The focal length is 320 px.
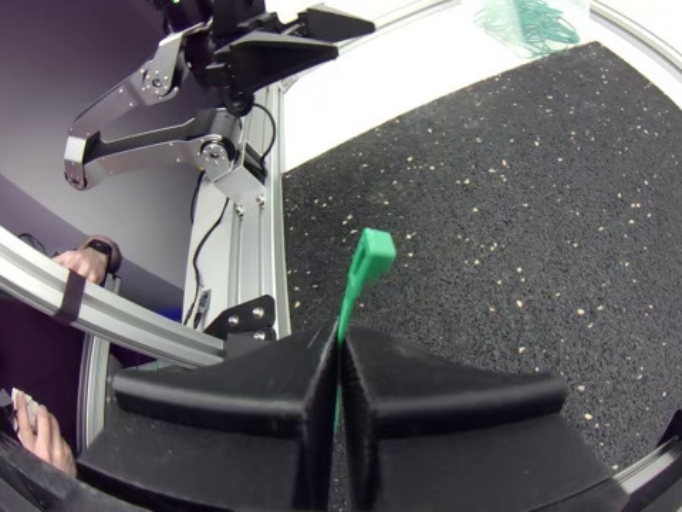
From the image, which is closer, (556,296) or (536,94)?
(556,296)

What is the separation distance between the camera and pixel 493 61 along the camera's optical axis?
16.16 inches

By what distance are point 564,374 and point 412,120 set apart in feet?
1.21

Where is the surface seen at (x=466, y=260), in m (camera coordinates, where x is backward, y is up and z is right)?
(-0.295, -0.006, 0.121)

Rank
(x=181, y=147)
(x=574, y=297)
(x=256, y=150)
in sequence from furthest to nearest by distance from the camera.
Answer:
(x=256, y=150)
(x=181, y=147)
(x=574, y=297)

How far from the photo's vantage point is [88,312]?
172 millimetres

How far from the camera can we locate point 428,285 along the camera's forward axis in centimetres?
30.5

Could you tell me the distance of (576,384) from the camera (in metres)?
0.20

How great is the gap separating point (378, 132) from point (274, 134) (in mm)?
216

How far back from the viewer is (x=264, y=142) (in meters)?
0.55

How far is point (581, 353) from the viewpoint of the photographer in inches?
8.06

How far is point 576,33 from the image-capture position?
0.32 meters

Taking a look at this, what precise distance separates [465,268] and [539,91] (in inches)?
10.83

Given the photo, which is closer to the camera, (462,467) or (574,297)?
(462,467)

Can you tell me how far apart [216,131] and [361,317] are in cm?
28.9

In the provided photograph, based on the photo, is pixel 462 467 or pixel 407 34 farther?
pixel 407 34

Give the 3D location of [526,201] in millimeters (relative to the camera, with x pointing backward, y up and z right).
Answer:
(-288, 54, 189)

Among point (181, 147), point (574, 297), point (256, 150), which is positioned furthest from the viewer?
point (256, 150)

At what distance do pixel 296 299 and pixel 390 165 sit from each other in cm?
20.4

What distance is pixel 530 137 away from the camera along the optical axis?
12.34 inches

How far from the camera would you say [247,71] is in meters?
0.22

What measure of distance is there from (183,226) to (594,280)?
1840mm

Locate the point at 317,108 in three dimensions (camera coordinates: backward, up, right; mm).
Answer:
(-573, 281, -45)
